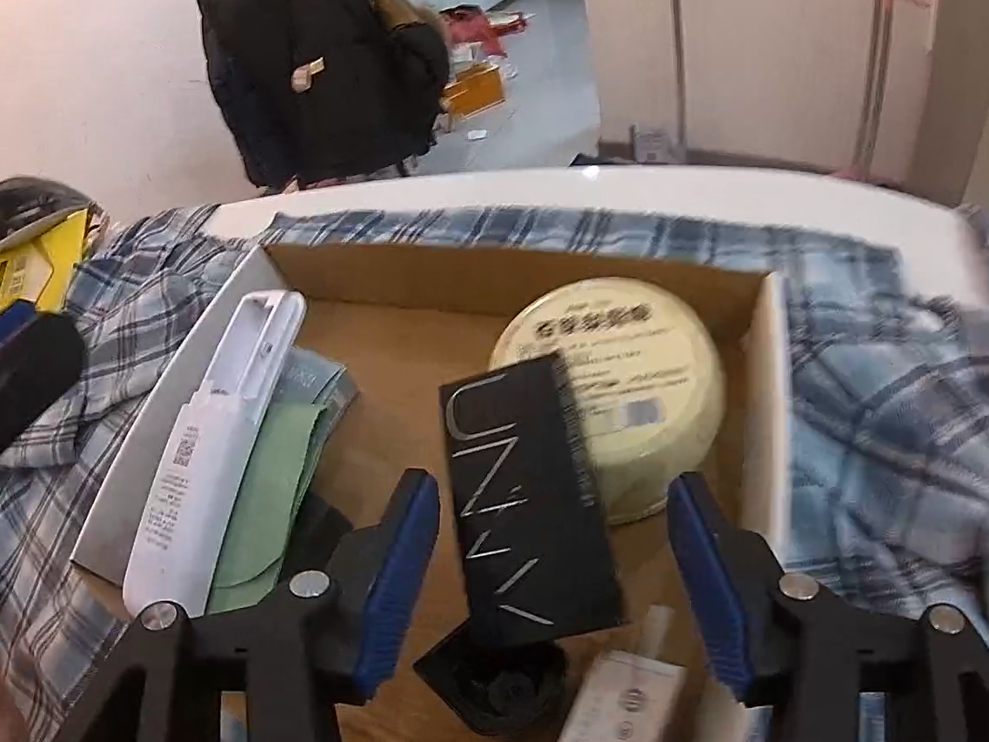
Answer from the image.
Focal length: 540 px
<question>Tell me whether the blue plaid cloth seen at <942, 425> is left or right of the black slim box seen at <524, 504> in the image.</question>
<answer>Right</answer>
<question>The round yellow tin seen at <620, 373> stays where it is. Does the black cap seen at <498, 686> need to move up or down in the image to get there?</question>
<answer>Up</answer>
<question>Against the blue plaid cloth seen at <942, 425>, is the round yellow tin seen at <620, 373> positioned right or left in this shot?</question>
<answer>Left</answer>
